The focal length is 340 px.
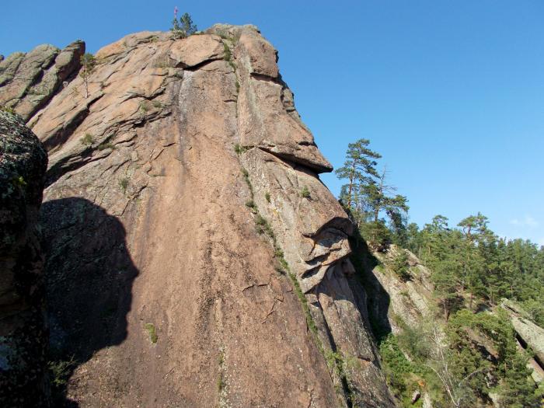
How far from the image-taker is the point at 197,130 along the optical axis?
72.0ft

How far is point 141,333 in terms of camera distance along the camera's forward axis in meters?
14.5

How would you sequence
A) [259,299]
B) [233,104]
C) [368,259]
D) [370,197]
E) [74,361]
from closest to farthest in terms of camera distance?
[74,361] → [259,299] → [233,104] → [368,259] → [370,197]

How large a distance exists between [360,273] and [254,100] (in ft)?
53.6

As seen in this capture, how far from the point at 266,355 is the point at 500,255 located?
51.1 metres

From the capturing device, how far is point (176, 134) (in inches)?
849

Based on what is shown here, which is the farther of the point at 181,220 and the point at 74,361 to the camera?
the point at 181,220

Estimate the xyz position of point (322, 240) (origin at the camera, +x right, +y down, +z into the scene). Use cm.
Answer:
(278, 199, 1861)

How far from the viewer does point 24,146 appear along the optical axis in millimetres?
11883

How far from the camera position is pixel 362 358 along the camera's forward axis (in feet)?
57.7

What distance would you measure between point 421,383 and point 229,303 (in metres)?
15.1

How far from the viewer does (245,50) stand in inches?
997

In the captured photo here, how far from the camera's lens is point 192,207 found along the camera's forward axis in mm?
18609

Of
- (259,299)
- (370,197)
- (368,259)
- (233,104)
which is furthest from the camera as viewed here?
(370,197)

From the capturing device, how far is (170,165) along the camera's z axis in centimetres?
2042

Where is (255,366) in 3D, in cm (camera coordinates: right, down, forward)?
(-68, 659, 1385)

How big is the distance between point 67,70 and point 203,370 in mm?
33463

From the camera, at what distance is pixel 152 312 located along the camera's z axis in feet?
49.6

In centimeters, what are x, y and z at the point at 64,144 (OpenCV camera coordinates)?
(-1389, -400, 2281)

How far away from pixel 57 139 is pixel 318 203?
18.1 metres

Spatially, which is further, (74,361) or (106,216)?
(106,216)

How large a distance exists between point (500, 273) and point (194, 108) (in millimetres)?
37759

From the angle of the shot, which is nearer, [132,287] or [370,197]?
[132,287]
